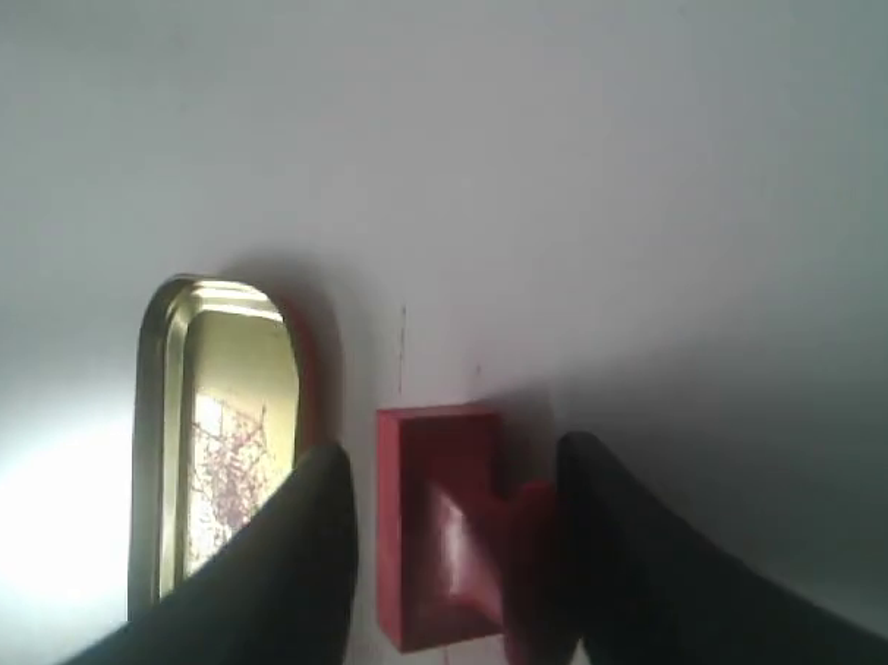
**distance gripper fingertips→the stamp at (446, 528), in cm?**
0.4cm.

